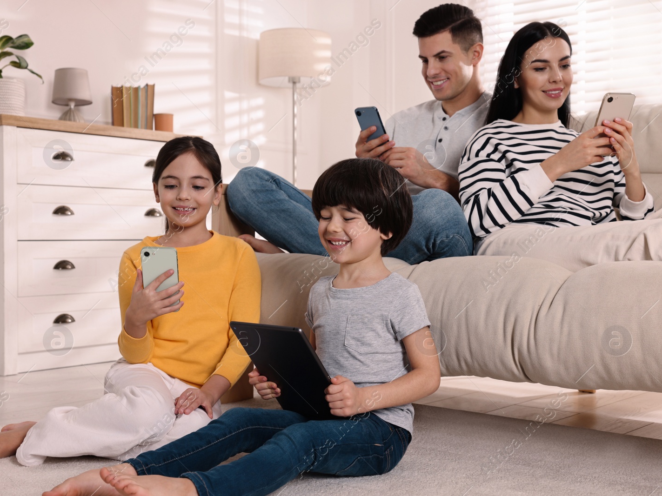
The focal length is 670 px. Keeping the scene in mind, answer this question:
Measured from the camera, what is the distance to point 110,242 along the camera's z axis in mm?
2436

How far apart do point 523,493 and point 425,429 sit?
1.35ft

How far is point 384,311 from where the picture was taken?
1052 millimetres

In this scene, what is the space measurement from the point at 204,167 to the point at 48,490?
0.62 metres

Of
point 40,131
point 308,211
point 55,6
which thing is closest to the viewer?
point 308,211

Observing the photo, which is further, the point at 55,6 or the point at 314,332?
the point at 55,6

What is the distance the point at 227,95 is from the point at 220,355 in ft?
7.78

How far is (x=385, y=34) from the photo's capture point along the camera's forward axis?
3612 millimetres

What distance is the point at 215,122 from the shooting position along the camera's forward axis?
3.33 m

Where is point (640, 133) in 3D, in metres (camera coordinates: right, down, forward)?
(0.82, -0.31, 1.77)

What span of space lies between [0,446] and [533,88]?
130 cm

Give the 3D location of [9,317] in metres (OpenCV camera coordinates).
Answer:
(-1.03, 0.22, 2.16)

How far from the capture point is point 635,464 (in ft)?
3.69

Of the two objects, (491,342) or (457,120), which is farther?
(457,120)

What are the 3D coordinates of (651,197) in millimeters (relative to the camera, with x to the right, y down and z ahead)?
(698, -110, 1450)

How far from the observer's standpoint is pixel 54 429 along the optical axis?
1.09 m

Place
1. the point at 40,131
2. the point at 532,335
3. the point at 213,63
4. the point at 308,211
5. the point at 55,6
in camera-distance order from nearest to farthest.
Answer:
the point at 532,335, the point at 308,211, the point at 40,131, the point at 55,6, the point at 213,63

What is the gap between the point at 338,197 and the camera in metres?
1.08

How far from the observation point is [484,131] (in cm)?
156

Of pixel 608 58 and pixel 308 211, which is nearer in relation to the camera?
pixel 308 211

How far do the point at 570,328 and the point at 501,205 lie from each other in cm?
43

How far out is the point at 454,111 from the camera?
182 centimetres

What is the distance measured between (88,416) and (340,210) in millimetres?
528
